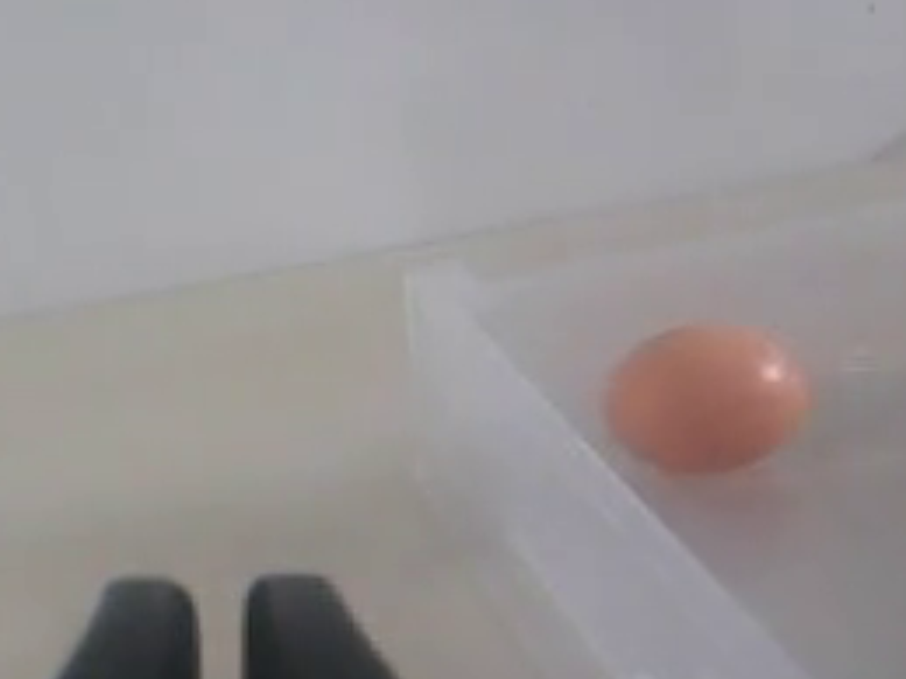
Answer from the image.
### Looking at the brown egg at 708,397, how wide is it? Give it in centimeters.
5.7 centimeters

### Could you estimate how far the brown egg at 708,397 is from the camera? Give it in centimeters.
48.3 centimeters

